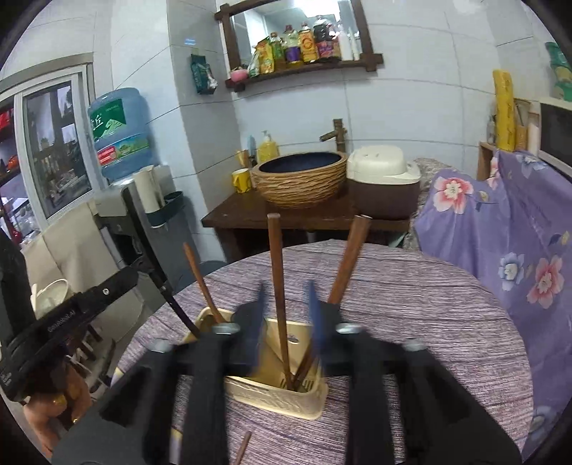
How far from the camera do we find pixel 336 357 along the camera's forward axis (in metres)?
0.073

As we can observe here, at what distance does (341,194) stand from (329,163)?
17.0 centimetres

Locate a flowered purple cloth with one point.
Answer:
[501,229]

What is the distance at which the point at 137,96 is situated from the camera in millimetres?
652

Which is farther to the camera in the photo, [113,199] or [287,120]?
[287,120]

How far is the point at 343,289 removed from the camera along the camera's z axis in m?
0.167

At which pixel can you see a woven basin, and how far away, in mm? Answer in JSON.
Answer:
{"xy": [300, 182], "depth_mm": 702}

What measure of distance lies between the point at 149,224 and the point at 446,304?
3.273 feet

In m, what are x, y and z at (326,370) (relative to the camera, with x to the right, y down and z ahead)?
(0.016, 0.053, 0.071)

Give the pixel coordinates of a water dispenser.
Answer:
(118, 143)

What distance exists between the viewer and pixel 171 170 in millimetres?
878

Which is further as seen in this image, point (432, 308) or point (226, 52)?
point (226, 52)

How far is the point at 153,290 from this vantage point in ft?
3.058

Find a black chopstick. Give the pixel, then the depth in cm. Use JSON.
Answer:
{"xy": [181, 314], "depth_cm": 19.6}

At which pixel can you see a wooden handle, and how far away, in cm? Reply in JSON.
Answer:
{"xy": [200, 279], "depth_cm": 21.9}

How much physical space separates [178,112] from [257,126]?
45.5 cm

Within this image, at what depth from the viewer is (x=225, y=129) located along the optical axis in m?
1.000

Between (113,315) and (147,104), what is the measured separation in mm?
1058

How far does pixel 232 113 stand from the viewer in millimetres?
1039

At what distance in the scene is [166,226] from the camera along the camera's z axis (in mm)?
823

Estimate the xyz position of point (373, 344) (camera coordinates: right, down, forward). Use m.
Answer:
(0.034, 0.045, 0.073)

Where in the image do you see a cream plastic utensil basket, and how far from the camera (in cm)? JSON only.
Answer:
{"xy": [279, 397], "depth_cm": 16.1}
